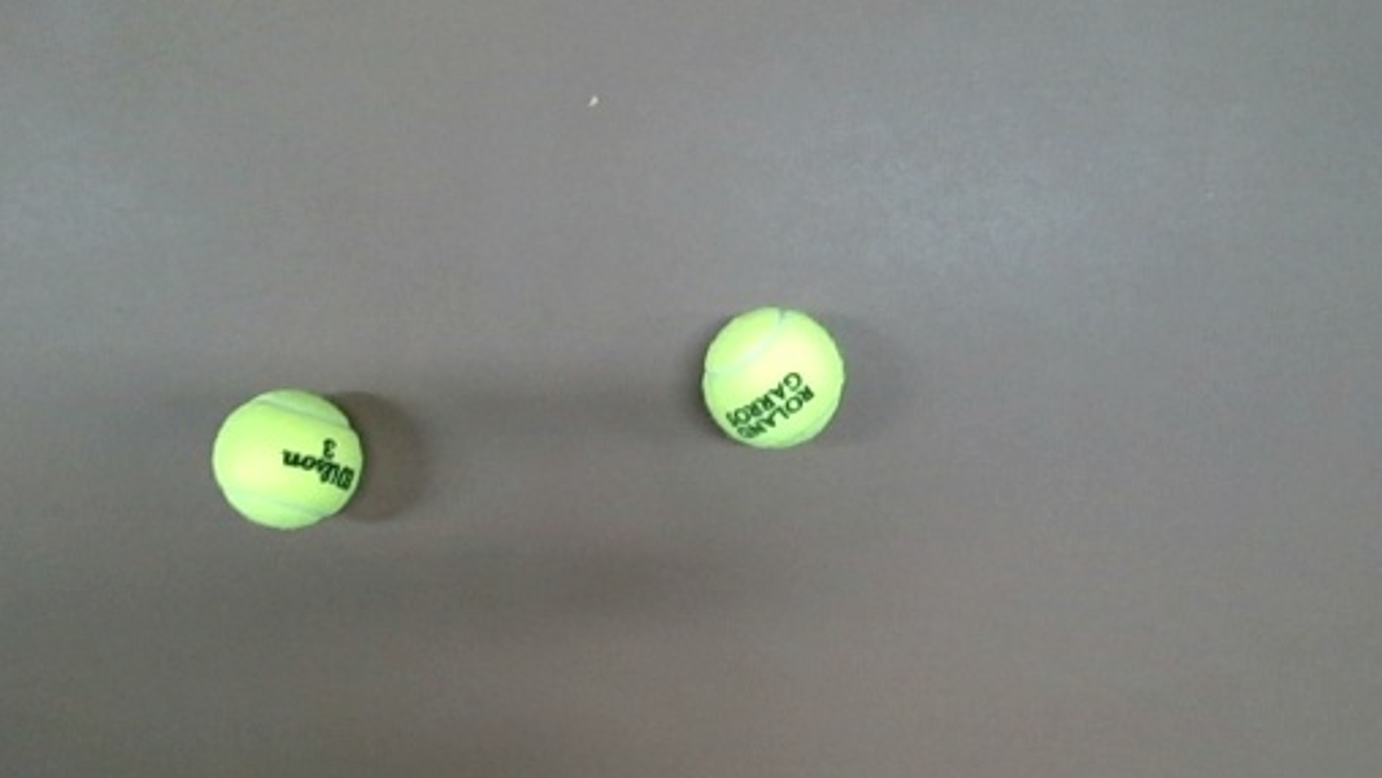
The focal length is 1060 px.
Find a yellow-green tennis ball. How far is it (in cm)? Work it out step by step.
Location: (289, 458)
Endpoints: (224, 491), (351, 428)
Apparent size = √((351 - 224)² + (491 - 428)²) = 142 px
True size ≈ 6.6 cm
Distance from the camera = focal length · true size / apparent size = 1060 · 6.6 / 142 = 49.3 cm
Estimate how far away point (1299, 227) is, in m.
0.531
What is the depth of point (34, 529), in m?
0.570
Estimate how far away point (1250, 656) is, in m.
0.571
